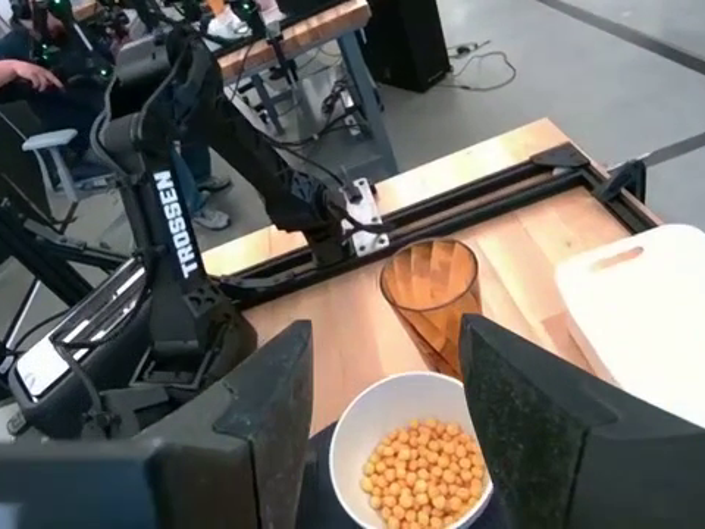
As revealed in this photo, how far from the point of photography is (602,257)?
1.591ft

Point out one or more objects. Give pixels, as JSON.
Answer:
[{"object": "person", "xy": [5, 66]}]

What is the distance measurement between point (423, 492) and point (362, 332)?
0.236m

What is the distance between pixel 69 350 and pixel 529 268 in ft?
1.796

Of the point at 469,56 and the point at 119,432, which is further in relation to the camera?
the point at 469,56

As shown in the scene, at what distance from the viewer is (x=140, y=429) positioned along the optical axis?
35.6 centimetres

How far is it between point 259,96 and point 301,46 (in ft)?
5.263

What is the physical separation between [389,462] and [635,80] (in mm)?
2355

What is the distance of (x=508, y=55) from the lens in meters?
2.799

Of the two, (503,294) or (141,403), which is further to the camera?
(503,294)

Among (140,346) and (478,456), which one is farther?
(140,346)

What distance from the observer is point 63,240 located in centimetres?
62.4

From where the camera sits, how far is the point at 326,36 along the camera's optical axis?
1.788m

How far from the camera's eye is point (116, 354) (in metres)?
0.492

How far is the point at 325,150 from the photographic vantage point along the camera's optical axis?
2375mm

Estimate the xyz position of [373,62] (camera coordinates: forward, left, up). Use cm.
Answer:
(310.1, -13.5, 131.4)

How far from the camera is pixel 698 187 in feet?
5.250

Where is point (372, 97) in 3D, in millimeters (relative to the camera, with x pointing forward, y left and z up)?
(1992, -81, 696)
